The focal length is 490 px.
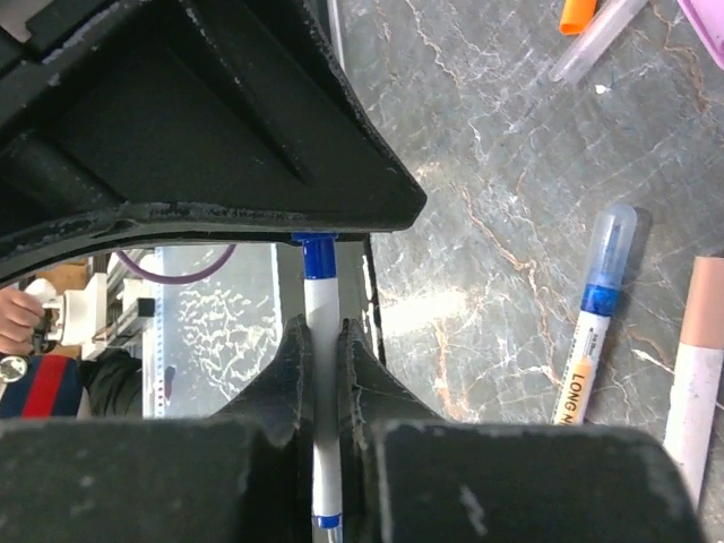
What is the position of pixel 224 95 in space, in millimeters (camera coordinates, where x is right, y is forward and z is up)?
(-28, 99, 36)

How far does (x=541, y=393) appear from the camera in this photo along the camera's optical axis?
0.222 m

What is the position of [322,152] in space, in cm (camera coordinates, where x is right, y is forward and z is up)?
(-0.9, 11.5, 2.8)

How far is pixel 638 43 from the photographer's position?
0.200 metres

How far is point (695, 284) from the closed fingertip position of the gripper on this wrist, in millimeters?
125

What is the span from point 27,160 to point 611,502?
0.087 m

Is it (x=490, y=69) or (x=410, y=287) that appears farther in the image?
(x=410, y=287)

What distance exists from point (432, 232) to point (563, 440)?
0.828 ft

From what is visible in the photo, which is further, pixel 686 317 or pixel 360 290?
pixel 360 290

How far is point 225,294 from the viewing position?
50.8 cm

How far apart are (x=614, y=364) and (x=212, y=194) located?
0.173m

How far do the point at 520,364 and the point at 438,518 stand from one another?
0.214m

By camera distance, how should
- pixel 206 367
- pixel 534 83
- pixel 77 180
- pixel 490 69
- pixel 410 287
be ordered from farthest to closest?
pixel 206 367
pixel 410 287
pixel 490 69
pixel 534 83
pixel 77 180

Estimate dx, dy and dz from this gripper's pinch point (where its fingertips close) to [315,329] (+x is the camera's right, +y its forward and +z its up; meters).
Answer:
(-0.003, -0.023, 0.002)

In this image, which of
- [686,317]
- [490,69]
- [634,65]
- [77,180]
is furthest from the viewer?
[490,69]

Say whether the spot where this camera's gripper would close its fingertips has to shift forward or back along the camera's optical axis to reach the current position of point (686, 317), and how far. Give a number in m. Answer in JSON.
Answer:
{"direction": "forward", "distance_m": 0.024}

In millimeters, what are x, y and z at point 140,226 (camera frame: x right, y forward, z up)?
(-41, 88, 8)

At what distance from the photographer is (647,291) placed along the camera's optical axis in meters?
0.191

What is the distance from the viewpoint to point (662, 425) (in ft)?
0.602

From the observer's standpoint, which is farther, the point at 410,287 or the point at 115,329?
the point at 115,329

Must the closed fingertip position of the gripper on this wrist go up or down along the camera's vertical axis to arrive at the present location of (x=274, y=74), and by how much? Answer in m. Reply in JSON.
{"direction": "up", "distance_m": 0.061}

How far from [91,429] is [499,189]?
0.780 feet

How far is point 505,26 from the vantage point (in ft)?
0.826

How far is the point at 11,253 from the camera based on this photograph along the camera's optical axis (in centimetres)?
7.4

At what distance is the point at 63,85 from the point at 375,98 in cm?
27.9

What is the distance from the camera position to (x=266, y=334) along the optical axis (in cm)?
42.7

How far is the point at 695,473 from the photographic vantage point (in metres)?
0.170
